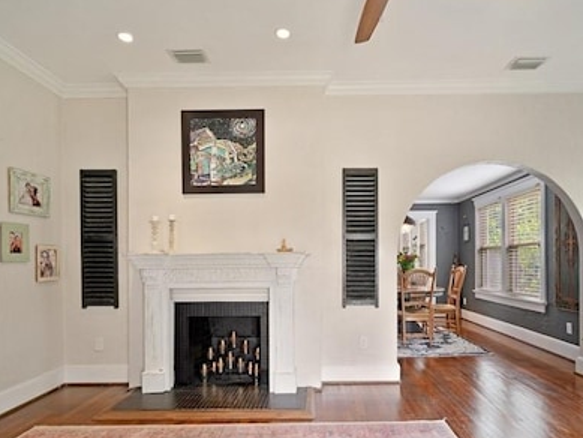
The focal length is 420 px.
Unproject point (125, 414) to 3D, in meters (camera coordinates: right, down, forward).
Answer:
(-1.26, 1.50, 3.10)

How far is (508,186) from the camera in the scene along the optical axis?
648 cm

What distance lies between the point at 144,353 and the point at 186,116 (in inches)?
86.3

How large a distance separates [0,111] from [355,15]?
2821 mm

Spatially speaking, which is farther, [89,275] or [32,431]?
[89,275]

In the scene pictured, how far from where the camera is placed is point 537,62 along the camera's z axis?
368 centimetres

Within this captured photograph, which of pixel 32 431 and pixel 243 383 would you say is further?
pixel 243 383

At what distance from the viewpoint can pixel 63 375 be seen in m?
3.97

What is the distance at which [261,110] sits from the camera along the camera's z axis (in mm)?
3967

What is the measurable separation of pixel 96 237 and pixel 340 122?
262cm

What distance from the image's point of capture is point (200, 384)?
372 cm

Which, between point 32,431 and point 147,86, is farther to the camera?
point 147,86

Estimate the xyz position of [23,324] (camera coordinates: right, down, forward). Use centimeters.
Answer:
(-225, 90, 352)

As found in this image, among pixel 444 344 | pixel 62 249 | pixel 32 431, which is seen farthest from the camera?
pixel 444 344

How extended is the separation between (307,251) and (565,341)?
11.5 feet

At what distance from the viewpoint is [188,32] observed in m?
3.26

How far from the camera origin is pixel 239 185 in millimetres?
3913

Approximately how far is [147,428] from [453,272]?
17.6 feet

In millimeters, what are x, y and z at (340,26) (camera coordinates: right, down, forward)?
(363, -1368, 3136)

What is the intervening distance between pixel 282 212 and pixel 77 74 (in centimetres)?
221

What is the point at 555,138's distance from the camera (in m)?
4.06

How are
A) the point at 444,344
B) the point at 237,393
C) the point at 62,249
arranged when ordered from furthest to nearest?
the point at 444,344, the point at 62,249, the point at 237,393

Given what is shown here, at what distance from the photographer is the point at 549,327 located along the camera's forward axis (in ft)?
17.0
